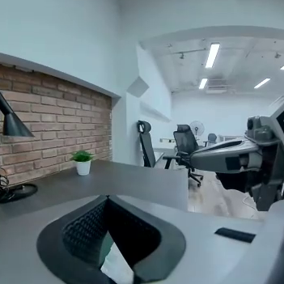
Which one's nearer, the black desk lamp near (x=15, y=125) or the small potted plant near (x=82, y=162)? black desk lamp
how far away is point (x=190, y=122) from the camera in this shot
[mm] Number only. 5758
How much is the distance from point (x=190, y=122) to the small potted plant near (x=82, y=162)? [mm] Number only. 5791
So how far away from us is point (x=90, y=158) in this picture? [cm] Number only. 77.3
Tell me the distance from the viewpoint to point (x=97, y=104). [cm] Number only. 114.0
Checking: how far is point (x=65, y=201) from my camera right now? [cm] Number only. 43.9
